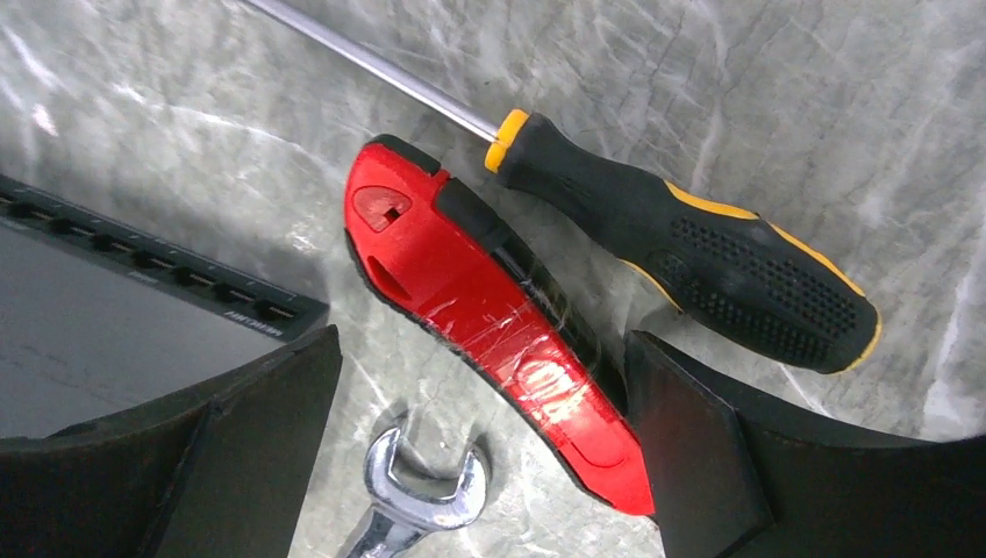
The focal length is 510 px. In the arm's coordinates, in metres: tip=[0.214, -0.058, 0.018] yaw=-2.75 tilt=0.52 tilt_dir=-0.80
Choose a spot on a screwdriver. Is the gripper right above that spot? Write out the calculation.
Screwdriver: pixel (737, 273)
Where the gripper would land: (482, 340)
Offset right in the picture ≈ 0.063 m
Offset up in the picture ≈ 0.031 m
Picture right, in the arm's axes = (cos(yaw), sin(yaw)) = (cos(-2.75), sin(-2.75)) = (-0.924, -0.382)
Picture up, in the arm's axes = (-sin(yaw), cos(yaw)) = (0.382, -0.924)
Move = offset right · picture right + offset up · picture up = 0.063 · (-0.924, -0.382) + 0.031 · (0.382, -0.924) = (-0.046, -0.053) m
Target = tip + move = (0.214, -0.058) + (-0.046, -0.053) = (0.168, -0.111) m
Length of the move = √((-0.046)² + (-0.053)²) = 0.070 m
Lined up (within 0.02 m)? 0.070 ≥ 0.02, so no
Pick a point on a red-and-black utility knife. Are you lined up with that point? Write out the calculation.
Red-and-black utility knife: pixel (447, 264)
Where the gripper would land: (482, 340)
Offset right in the picture ≈ -0.006 m
Offset up in the picture ≈ 0.027 m
Picture right, in the arm's axes = (cos(yaw), sin(yaw)) = (cos(-2.75), sin(-2.75)) = (-0.924, -0.382)
Picture up, in the arm's axes = (-sin(yaw), cos(yaw)) = (0.382, -0.924)
Move = offset right · picture right + offset up · picture up = -0.006 · (-0.924, -0.382) + 0.027 · (0.382, -0.924) = (0.016, -0.023) m
Target = tip + move = (0.214, -0.058) + (0.016, -0.023) = (0.230, -0.081) m
Length of the move = √(0.016² + (-0.023)²) = 0.028 m
Lined up (within 0.02 m)? 0.028 ≥ 0.02, so no
